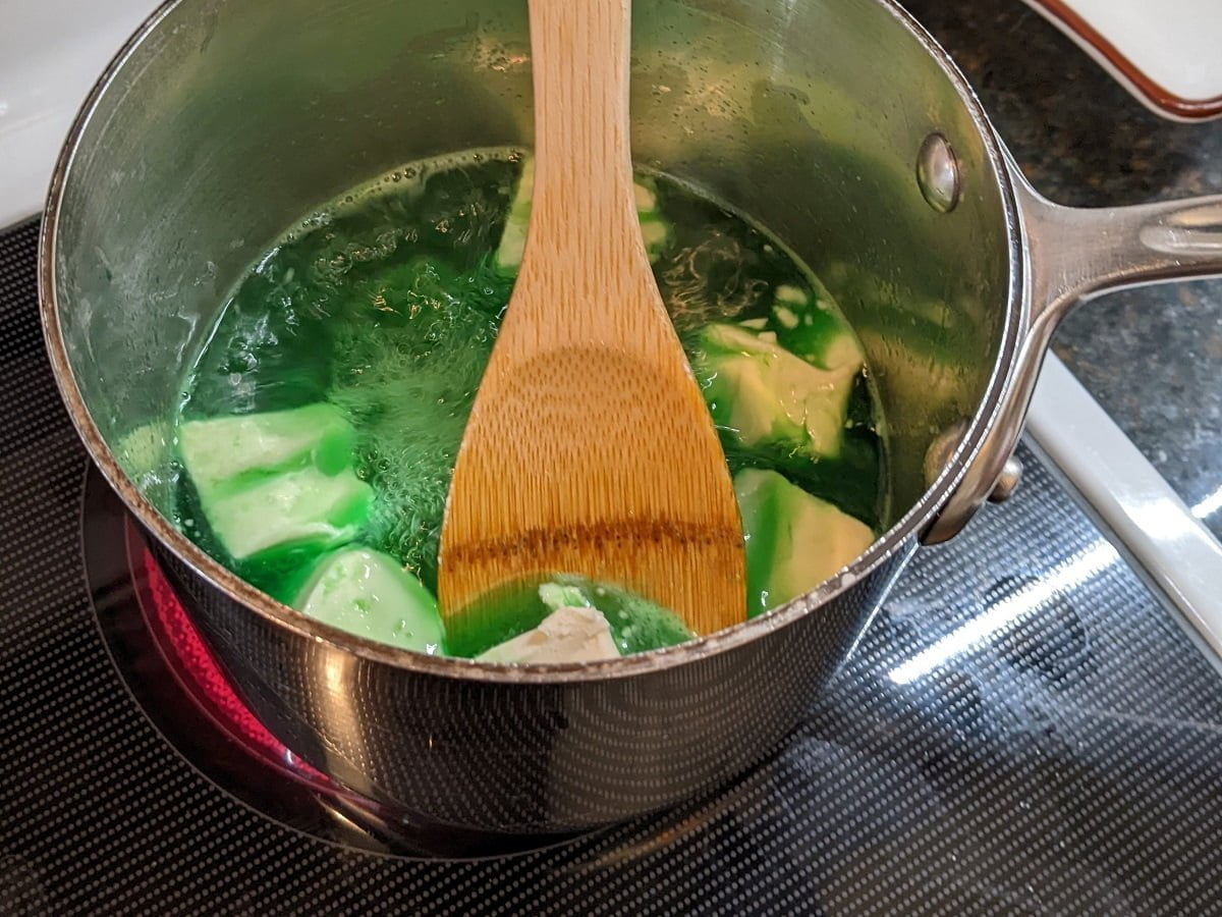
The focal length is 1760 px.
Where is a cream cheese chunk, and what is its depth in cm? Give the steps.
Position in the image: (560, 640)
Edges: (477, 656), (610, 631)
Apparent size = sqrt((610 - 477)**2 + (656 - 631)**2) = 135 px
Physical size ~ 2.5 cm
Depth = focal length * physical size / apparent size = 1760 * 2.5 / 135 = 32.6 cm
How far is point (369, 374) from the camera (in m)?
0.40
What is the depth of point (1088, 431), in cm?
38.0
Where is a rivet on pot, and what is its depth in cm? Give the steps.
Position in the image: (939, 173)
Edges: (933, 133), (943, 212)
Apparent size = sqrt((943 - 933)**2 + (212 - 133)**2) = 80 px
Physical size ~ 1.5 cm
Depth = focal length * physical size / apparent size = 1760 * 1.5 / 80 = 33.0 cm
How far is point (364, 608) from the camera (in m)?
0.34
